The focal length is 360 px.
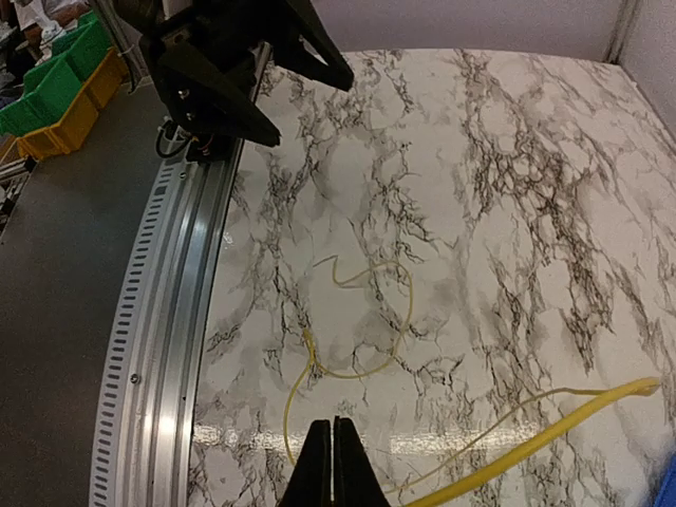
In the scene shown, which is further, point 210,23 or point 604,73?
point 604,73

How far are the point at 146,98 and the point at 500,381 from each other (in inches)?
28.61

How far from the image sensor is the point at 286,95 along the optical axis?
53.0cm

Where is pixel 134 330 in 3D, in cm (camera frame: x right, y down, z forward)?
(-22.0, 9.0, 36.7)

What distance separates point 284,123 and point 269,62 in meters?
0.19

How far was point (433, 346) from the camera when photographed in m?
0.32

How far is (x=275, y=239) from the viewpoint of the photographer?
0.40m

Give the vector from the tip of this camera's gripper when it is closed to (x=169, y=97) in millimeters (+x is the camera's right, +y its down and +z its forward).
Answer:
(-101, -147, 106)

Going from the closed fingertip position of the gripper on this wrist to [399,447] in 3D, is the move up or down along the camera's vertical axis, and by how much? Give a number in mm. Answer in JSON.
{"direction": "down", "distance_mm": 116}

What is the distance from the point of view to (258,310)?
36.0cm

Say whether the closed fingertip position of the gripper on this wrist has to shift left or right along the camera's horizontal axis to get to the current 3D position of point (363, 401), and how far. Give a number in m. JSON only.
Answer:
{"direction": "right", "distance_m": 0.030}

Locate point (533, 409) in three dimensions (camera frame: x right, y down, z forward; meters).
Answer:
(0.185, 0.143, 0.273)

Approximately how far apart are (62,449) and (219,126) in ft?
1.33

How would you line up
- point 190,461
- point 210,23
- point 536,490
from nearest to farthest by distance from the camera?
point 210,23, point 536,490, point 190,461

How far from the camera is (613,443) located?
23.9cm

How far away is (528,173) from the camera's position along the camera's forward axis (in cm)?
40.0

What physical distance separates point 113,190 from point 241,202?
0.23 metres

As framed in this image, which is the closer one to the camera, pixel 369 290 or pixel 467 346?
pixel 467 346

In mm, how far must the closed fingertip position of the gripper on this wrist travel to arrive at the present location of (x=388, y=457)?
226

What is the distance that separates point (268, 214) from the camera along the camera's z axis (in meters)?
0.42

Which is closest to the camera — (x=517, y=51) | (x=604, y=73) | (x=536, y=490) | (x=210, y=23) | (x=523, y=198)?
(x=210, y=23)

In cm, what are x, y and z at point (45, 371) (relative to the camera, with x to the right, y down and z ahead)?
(-36.5, 15.5, 35.4)

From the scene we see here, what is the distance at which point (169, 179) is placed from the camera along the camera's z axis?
476mm

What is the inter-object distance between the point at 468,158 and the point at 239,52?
309 mm

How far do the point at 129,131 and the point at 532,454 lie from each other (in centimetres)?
73.0

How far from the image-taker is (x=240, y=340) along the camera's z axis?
1.132ft

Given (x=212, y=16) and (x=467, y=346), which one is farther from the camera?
(x=467, y=346)
